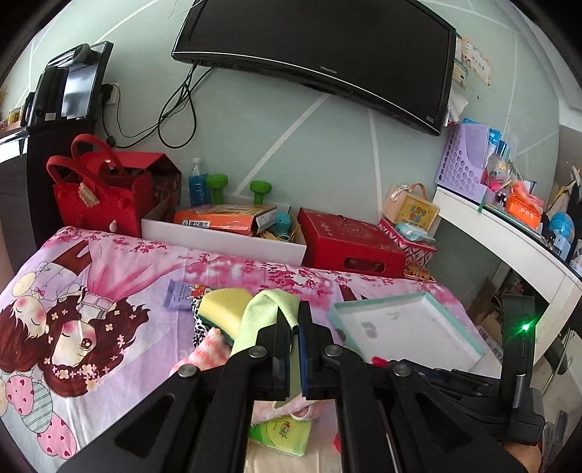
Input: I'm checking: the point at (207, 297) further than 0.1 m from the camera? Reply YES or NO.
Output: YES
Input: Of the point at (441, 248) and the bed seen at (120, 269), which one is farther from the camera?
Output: the point at (441, 248)
